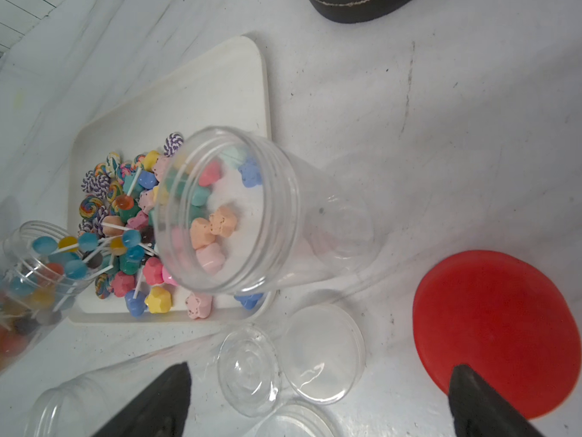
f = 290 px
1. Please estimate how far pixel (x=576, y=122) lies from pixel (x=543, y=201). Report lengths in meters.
0.040 meters
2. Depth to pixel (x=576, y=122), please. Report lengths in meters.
0.131 meters
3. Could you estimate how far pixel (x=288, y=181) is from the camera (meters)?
0.093 meters
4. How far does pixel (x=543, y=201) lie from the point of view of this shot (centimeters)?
13.5 centimeters
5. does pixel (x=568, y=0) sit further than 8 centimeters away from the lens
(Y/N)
Y
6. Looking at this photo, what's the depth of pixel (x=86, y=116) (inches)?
16.3 inches
